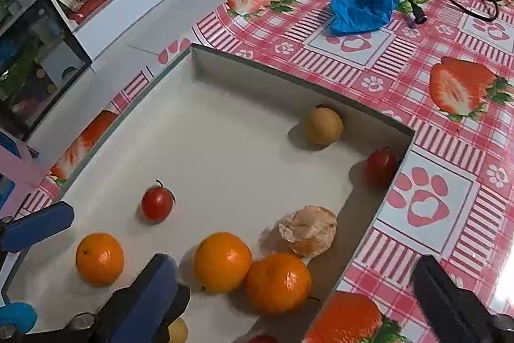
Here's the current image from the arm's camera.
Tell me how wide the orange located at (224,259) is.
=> 1.2 inches
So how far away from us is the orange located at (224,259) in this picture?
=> 6.4 inches
